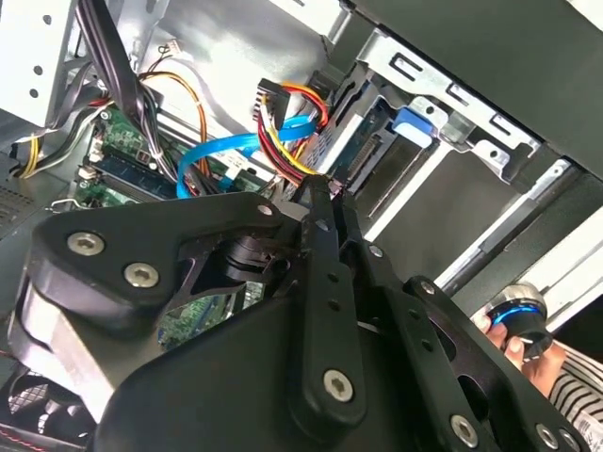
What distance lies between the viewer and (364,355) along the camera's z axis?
0.082m

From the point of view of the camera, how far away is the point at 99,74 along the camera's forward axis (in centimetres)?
19.9

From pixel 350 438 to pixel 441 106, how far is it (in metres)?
0.134

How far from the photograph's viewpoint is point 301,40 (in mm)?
283

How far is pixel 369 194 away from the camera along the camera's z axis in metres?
0.180

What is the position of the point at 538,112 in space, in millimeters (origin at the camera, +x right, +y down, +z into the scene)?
(88, -41, 137)

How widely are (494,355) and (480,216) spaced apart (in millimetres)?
110

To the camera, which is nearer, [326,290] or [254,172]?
[326,290]

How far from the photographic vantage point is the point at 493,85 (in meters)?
0.132

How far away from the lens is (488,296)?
0.183 meters

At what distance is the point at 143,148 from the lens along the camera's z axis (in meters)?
0.313

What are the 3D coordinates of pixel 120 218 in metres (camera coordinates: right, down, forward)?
(-0.038, -0.001, 0.079)

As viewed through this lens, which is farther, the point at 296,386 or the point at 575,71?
the point at 575,71

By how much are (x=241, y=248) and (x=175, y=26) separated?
24.5 cm

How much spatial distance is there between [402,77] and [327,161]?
0.053m

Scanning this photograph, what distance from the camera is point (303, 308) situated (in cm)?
7.8

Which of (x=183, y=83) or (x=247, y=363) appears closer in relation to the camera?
(x=247, y=363)

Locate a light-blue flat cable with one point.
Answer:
(219,147)
